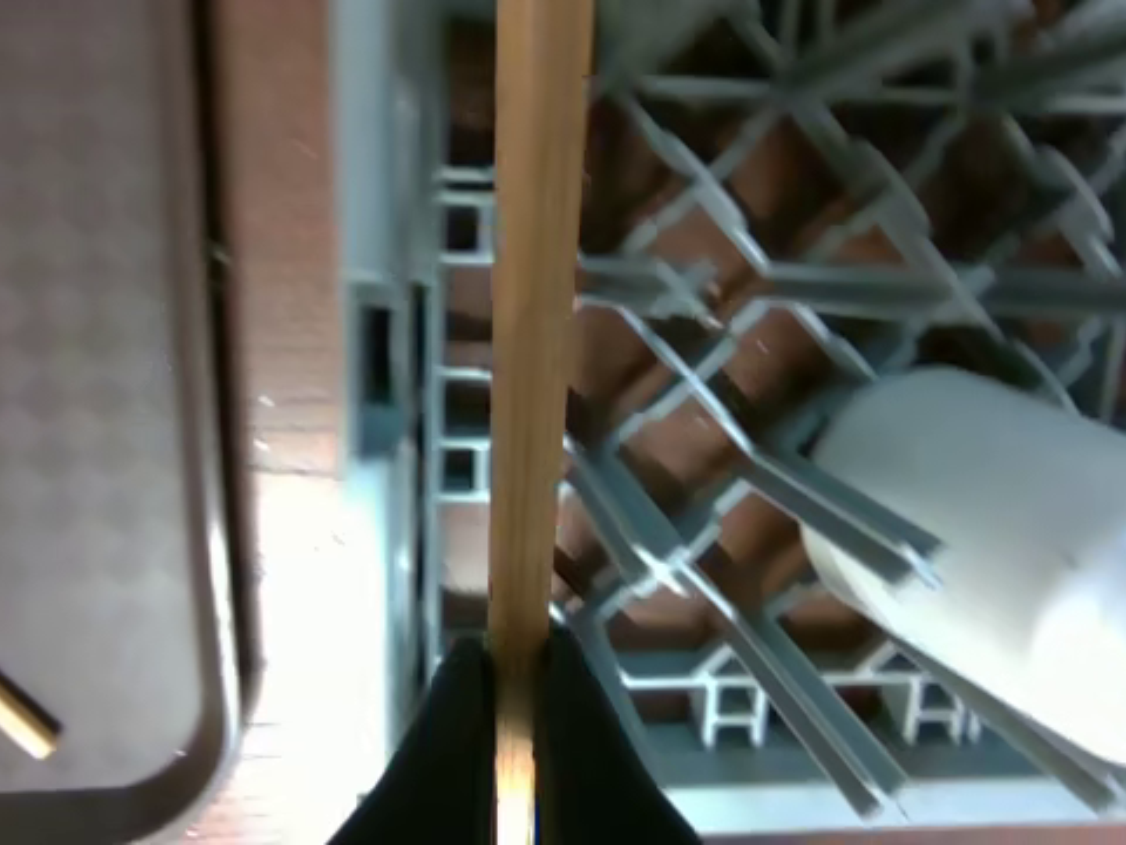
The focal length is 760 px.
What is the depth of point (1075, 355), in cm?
21.9
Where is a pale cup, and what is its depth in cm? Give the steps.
Position in the image: (1023, 564)
Edges: (990, 694), (1113, 430)
Size in pixels = √((1113 − 990)² + (694 − 430)²) = 291 px
Physical size ≈ 6.1 cm
Depth = focal length × physical size ÷ size in pixels = 760 × 6.1 ÷ 291 = 15.9 cm
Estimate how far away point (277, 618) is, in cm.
23.7
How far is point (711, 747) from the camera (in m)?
0.243
